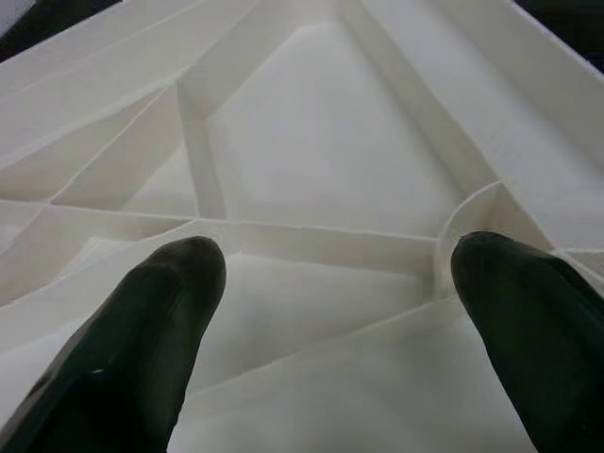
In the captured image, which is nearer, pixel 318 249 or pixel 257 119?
pixel 318 249

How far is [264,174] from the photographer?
179mm

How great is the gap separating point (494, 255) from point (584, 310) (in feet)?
0.076

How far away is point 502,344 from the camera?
0.260ft

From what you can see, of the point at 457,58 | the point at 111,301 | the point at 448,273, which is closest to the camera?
the point at 111,301

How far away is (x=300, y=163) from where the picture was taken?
175 millimetres

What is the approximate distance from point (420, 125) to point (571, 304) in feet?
0.381

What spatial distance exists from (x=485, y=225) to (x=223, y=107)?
153 millimetres

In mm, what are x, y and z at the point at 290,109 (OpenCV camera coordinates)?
(-7, -59, 194)

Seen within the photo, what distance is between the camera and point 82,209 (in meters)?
0.168

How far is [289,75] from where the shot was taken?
0.678ft

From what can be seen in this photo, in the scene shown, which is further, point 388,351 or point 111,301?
point 388,351

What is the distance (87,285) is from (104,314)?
0.348 ft

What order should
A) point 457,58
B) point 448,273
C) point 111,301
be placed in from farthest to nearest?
point 457,58 → point 448,273 → point 111,301

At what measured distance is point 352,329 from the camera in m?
0.122

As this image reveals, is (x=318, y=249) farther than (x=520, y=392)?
Yes

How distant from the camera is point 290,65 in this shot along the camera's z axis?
0.211 m

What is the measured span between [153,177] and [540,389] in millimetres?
180

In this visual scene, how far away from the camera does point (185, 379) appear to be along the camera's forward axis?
0.253ft

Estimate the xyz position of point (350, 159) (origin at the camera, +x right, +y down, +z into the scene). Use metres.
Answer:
(0.020, -0.029, 0.167)

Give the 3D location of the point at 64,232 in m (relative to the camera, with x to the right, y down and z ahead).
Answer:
(-0.107, 0.003, 0.171)

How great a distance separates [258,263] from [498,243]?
8.8 centimetres

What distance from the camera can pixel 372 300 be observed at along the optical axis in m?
0.125
